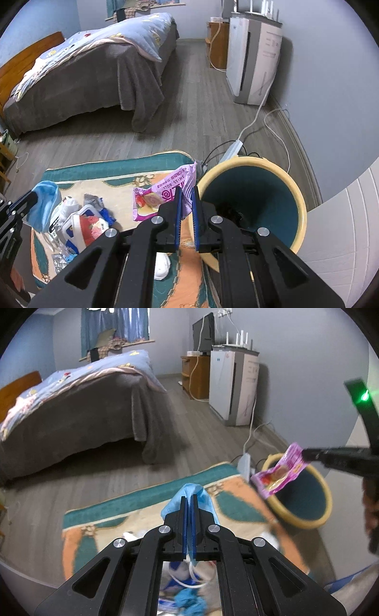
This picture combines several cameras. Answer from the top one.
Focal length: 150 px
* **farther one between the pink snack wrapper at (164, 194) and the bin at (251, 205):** the bin
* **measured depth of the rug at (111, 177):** 32.2 centimeters
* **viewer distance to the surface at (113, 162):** 34.4 centimeters
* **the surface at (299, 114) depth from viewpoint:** 58.3 centimeters
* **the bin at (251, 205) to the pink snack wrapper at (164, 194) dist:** 37.0 centimeters
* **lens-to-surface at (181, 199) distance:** 10.5 centimeters
